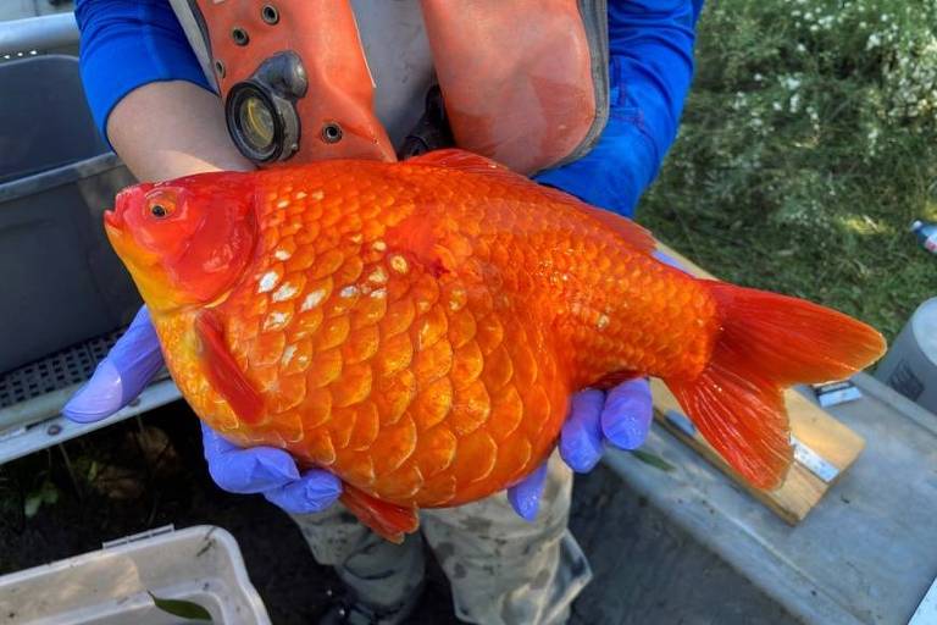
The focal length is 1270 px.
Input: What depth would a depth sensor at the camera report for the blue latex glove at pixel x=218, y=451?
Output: 0.715m
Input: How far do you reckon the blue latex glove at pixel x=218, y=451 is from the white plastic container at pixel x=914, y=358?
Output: 0.687m
